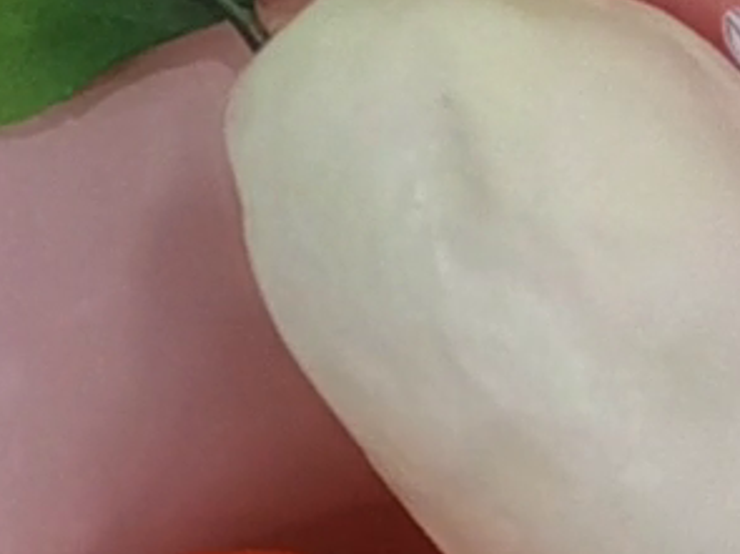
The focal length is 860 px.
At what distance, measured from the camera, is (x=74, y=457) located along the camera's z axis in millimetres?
105

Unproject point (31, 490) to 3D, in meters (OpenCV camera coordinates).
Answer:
(-0.045, 0.028, 0.105)

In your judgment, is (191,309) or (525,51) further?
(191,309)

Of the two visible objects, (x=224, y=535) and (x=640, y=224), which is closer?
(x=640, y=224)

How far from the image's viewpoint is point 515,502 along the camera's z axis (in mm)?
68

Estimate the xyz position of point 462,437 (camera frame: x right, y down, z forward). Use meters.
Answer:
(0.008, 0.013, 0.068)

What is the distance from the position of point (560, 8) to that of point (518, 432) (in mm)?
34

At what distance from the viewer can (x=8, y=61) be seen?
9.4 centimetres

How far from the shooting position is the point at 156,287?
10.4 centimetres

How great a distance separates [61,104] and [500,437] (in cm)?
6.8

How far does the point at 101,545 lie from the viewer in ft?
0.352

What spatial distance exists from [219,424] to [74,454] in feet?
0.065

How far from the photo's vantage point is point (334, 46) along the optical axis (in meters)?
0.067

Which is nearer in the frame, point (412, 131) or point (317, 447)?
point (412, 131)

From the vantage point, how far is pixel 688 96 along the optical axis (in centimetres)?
6.5

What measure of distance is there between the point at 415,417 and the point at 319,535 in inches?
1.92

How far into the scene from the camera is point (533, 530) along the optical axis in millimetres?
69

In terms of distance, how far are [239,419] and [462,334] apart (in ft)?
0.168

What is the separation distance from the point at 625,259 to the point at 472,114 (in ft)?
0.051

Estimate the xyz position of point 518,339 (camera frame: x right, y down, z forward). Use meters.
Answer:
(0.011, 0.005, 0.064)

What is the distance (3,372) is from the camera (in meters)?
0.103
